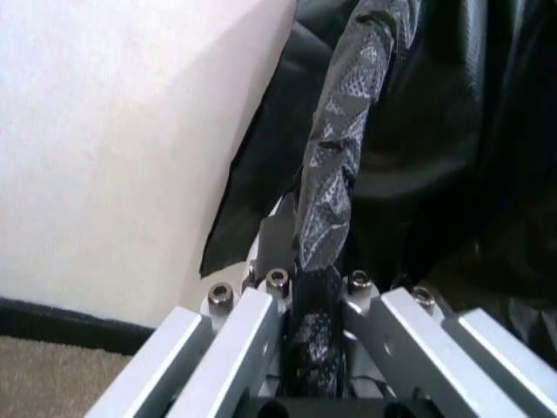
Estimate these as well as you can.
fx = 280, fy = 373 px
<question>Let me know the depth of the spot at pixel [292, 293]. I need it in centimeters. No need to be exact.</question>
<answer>9</answer>
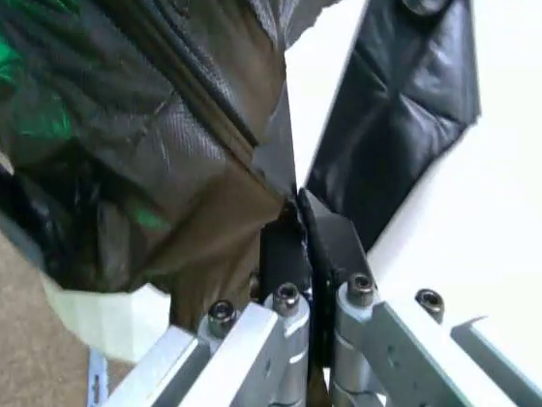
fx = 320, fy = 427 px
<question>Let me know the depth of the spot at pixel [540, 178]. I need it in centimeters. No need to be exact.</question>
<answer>30</answer>
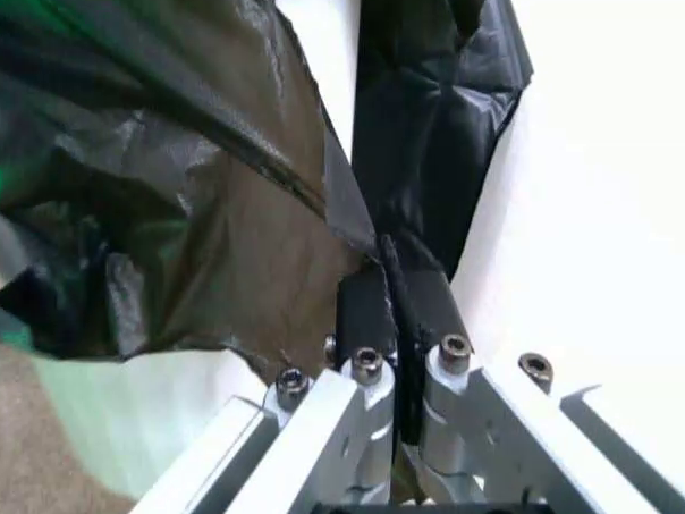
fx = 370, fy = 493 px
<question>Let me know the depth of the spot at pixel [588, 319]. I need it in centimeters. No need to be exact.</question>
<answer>34</answer>
